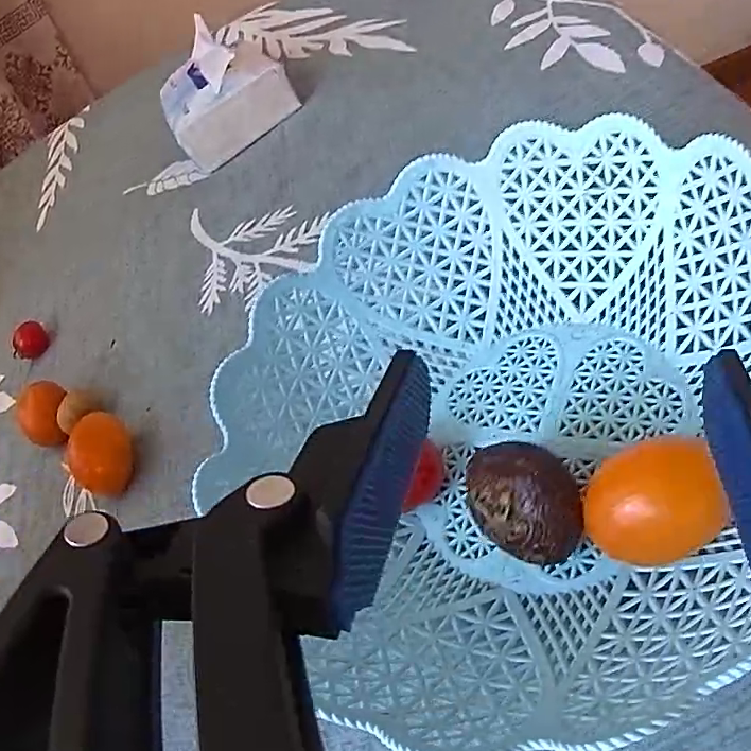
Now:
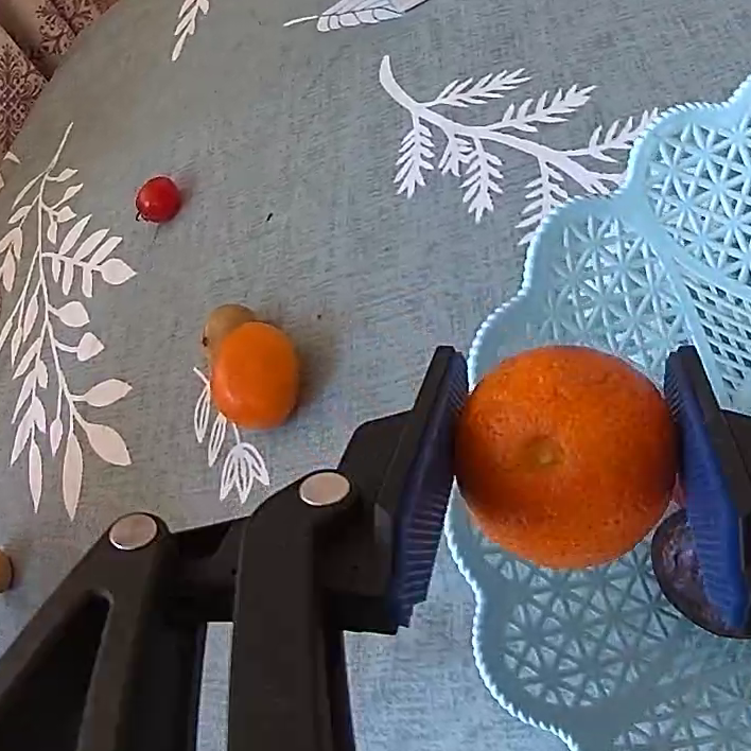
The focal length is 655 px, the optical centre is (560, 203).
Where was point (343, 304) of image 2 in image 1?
[163, 401]
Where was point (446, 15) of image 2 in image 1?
[240, 171]
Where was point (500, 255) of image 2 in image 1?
hidden
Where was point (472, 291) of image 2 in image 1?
hidden
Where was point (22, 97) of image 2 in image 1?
out of view
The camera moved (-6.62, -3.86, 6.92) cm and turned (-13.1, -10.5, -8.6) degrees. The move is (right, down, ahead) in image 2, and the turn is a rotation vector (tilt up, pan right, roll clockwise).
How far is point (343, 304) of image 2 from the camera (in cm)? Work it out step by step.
In image 1: (163, 401)
Lens distortion: too large to triangulate
Depth by eye ≈ 25.6 cm
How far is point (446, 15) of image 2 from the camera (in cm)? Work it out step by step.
In image 1: (240, 171)
Lens distortion: too large to triangulate
Depth by eye ≈ 35.6 cm
